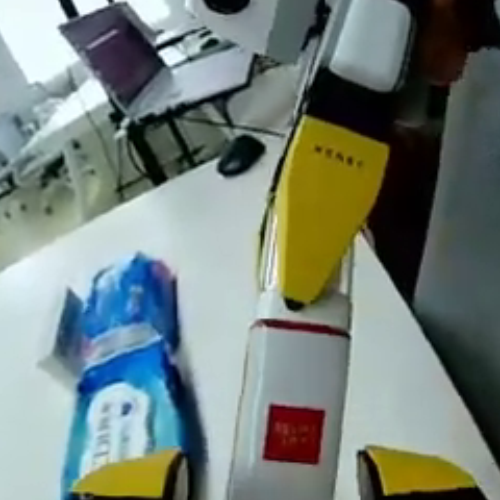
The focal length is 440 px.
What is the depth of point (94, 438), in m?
0.334
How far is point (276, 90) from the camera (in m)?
1.737
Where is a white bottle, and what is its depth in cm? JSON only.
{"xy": [292, 442], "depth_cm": 10.4}
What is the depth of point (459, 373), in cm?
32.2
